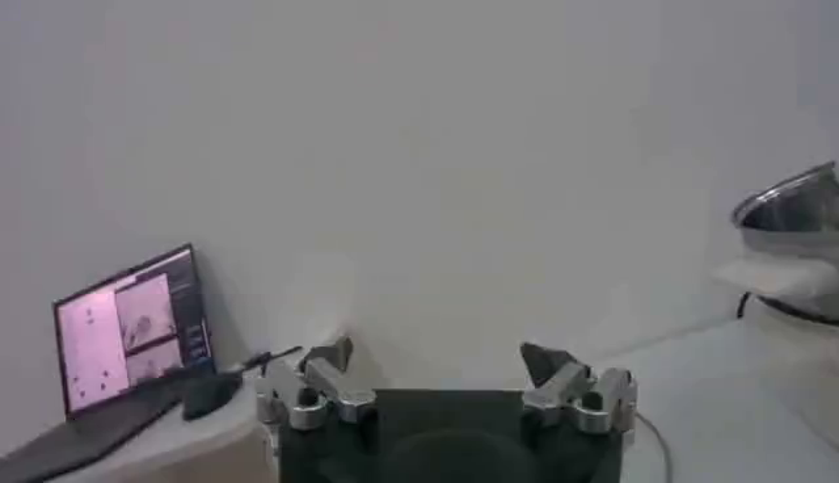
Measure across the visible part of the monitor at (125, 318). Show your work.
Physical size ~ 22.3 cm
Edges: (112, 277), (145, 382)
Size in pixels = sqrt((145 - 112)**2 + (382 - 277)**2) = 110 px
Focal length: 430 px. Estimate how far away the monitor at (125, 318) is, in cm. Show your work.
Distance = focal length * physical size / size in pixels = 430 * 22.3 / 110 = 87.2 cm
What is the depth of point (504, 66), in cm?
67.6
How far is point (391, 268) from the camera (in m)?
0.761
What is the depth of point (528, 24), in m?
0.660
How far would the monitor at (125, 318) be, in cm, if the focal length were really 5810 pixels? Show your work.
Distance = focal length * physical size / size in pixels = 5810 * 22.3 / 110 = 1177.8 cm
